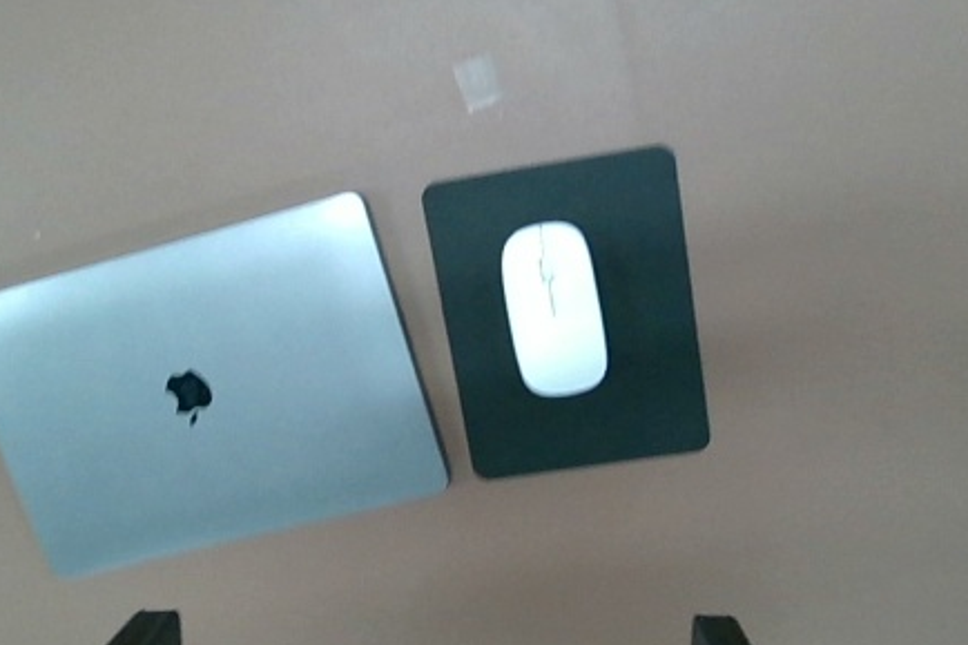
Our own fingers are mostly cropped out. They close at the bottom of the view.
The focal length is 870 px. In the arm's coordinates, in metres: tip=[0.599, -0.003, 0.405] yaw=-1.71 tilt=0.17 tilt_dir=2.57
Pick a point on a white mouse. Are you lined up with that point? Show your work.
White mouse: at (547, 271)
Going straight down, the gripper lands at: (522, 252)
Error right in the picture ≈ 0.016 m
Error up in the picture ≈ -0.013 m
Picture right, in the arm's axes = (cos(yaw), sin(yaw)) = (cos(-1.71), sin(-1.71)) = (-0.139, -0.990)
Picture up, in the arm's axes = (-sin(yaw), cos(yaw)) = (0.990, -0.139)
Move = error right × picture right + error up × picture up = 0.016 × (-0.139, -0.990) + (-0.013) × (0.990, -0.139) = (-0.015, -0.014) m
New position = tip + move = (0.599, -0.003) + (-0.015, -0.014) = (0.584, -0.017) m
Distance to move = √((-0.015)² + (-0.014)²) = 0.021 m
Lined up (within 0.02 m)? 0.021 ≥ 0.02, so no
